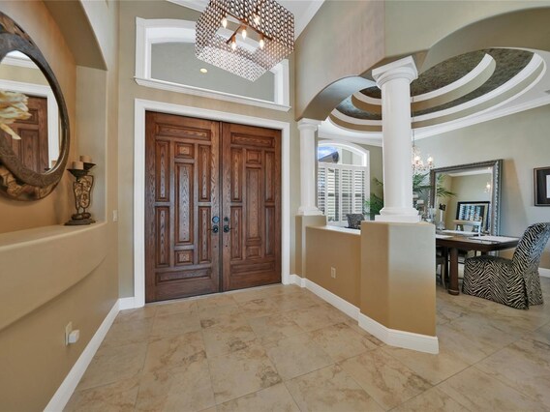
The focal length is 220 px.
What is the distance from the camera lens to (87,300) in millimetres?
1758

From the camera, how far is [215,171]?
120 inches

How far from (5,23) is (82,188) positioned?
42.6 inches

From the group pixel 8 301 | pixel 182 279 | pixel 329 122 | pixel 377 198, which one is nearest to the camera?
pixel 8 301

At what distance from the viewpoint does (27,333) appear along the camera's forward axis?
3.66 ft

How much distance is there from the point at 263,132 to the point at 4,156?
2.64 meters

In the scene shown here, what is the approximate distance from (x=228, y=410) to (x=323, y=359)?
0.80 m

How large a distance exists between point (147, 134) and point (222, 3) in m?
1.65

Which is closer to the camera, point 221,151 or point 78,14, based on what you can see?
point 78,14

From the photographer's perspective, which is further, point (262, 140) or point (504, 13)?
point (262, 140)

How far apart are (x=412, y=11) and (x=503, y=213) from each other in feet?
14.7

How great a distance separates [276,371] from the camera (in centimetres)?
163

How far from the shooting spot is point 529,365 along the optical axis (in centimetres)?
168

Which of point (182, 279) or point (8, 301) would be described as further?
point (182, 279)

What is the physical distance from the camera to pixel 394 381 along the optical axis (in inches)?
60.4

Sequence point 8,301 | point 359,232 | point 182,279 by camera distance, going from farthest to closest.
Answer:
1. point 182,279
2. point 359,232
3. point 8,301

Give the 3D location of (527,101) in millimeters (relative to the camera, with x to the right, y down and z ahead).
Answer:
(4430, -1848, 3877)

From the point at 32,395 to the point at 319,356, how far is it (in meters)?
1.73

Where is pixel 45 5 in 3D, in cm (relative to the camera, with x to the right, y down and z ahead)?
(-160, -139, 156)

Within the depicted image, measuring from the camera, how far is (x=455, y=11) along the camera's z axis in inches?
67.1

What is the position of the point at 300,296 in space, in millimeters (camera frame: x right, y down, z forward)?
(345, 1215, 2994)

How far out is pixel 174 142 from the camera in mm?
2860

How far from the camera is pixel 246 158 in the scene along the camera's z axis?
127 inches
